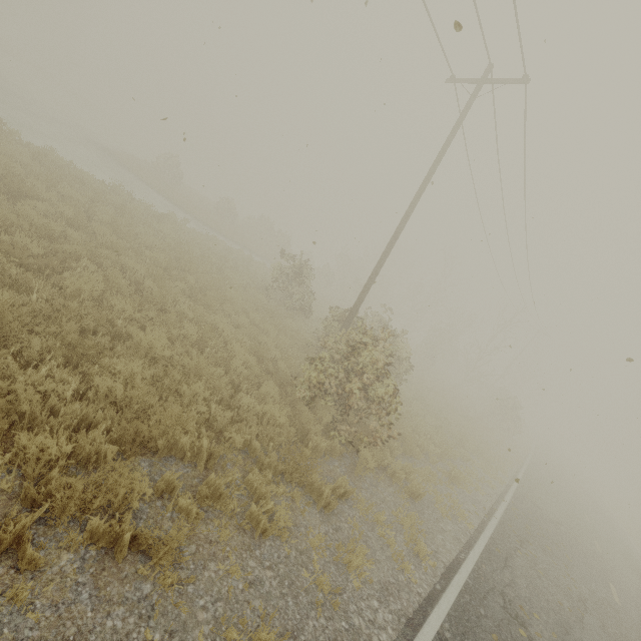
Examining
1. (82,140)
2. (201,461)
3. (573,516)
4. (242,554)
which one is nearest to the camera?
(242,554)

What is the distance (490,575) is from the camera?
684 centimetres

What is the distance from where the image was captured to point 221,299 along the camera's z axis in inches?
416

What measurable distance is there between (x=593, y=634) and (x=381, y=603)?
21.7 feet

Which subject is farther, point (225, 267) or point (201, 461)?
point (225, 267)

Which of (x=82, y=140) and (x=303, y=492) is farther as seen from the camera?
(x=82, y=140)

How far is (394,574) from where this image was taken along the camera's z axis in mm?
5344

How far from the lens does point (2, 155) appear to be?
29.8ft

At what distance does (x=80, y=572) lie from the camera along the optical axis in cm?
291

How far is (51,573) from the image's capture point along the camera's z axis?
2.78 metres

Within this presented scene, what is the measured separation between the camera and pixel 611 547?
1591 cm

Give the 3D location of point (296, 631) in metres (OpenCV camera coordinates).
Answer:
(-0.27, 3.52, 3.63)

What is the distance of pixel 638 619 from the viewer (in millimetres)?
9812

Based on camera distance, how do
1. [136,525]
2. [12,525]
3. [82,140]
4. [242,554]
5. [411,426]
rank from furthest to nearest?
[82,140]
[411,426]
[242,554]
[136,525]
[12,525]

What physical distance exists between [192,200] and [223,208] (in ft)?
10.8

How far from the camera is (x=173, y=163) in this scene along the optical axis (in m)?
29.5

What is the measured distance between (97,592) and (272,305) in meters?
11.4

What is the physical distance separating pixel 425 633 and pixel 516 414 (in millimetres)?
27600

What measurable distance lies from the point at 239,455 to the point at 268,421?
1.52 metres

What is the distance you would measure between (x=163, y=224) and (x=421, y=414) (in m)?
14.4

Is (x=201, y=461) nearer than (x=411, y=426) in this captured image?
Yes
